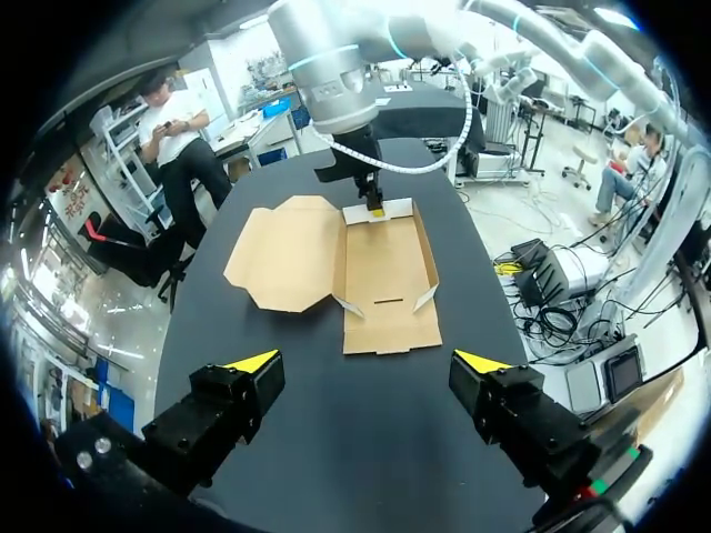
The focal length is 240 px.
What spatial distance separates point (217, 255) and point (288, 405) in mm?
418

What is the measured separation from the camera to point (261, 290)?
1.103 feet

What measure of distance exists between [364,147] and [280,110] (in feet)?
5.978

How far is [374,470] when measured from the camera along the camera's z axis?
22.0 centimetres

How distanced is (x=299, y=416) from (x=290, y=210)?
1.227ft

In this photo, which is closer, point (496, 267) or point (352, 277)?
point (352, 277)

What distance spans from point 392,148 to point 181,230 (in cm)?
142.5

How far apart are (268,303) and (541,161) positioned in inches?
114.63

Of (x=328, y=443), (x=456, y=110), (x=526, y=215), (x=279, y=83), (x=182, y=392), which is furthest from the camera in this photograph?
(x=279, y=83)

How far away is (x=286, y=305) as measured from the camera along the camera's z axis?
325 mm

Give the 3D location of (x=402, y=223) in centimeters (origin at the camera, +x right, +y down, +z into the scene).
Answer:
(7.3, -10.2, 45.8)

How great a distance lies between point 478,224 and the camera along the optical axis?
141.9 centimetres

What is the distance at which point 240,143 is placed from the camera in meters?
1.104

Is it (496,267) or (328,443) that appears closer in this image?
(328,443)

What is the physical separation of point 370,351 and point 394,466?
170mm

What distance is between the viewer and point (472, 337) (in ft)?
1.003

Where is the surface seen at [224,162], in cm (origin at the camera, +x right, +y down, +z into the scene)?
(-90.7, -72.0, 117.4)

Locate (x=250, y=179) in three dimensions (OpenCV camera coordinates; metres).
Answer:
(-0.421, -0.348, 0.726)

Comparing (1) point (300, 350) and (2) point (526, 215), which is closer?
(1) point (300, 350)

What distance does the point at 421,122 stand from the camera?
3.377 ft

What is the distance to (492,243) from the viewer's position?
131.1cm

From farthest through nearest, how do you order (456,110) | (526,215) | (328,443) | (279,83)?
(279,83) → (526,215) → (456,110) → (328,443)

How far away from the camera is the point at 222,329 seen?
37.8 cm
